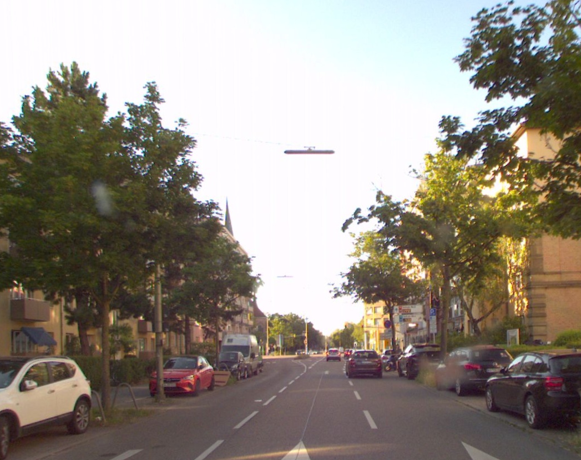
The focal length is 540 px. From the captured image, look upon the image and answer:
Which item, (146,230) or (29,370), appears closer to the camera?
(29,370)

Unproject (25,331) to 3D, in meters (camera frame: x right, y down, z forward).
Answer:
(-13.78, 5.31, 28.29)

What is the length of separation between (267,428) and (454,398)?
7.48m

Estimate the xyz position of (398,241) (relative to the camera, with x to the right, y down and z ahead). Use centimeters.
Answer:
(420, 52, 2093)

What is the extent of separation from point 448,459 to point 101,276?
972 cm

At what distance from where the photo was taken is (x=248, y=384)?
85.0 feet

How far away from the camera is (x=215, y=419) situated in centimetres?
1218

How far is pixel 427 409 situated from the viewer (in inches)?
500

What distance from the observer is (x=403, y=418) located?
1101 cm

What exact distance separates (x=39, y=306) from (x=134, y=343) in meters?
9.98

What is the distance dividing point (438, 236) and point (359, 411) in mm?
10508

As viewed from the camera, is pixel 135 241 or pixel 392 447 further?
pixel 135 241

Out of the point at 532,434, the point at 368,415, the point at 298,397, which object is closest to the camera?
the point at 532,434

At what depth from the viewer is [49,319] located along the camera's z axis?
32.4 metres

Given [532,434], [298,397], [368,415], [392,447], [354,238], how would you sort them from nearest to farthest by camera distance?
[392,447] → [532,434] → [368,415] → [298,397] → [354,238]

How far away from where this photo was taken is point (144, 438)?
9860 mm

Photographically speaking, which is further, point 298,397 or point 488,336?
point 488,336

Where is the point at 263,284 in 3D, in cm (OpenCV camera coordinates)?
(-133, 282, 2784)

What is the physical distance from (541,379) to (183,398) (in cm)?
1284

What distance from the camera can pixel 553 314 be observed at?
33629 mm

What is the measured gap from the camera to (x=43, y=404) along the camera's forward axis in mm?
9316

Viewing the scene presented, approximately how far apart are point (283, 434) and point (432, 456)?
296 cm

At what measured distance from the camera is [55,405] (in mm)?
9680
